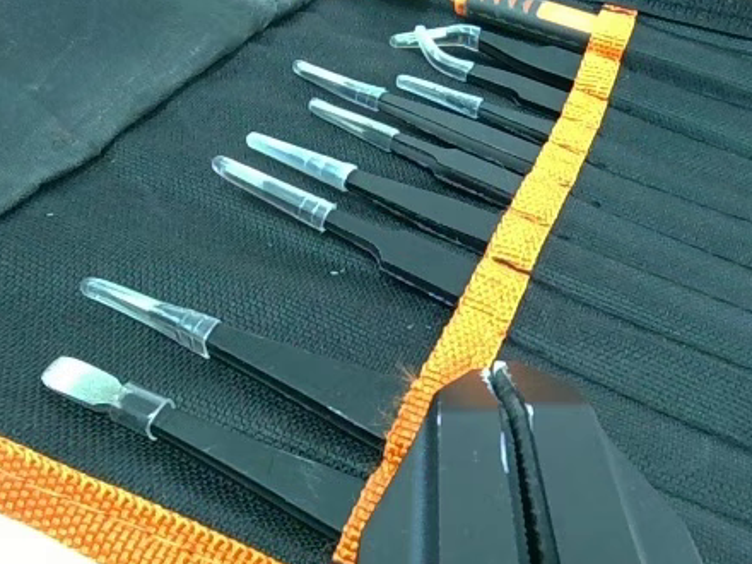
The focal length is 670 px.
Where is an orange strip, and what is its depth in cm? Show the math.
Pixel: (469, 346)
Opposite edges: (465, 292), (514, 317)
Apparent size = √((514 − 465)² + (317 − 292)²) = 55 px
Actual size ≈ 1.0 cm
Distance from the camera = focal length × actual size ÷ apparent size = 670 × 1.0 ÷ 55 = 12.2 cm
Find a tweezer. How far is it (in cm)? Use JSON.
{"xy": [317, 493], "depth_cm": 9.7}
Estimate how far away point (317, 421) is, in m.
0.106
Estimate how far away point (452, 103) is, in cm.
16.3
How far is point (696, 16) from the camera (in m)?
0.191
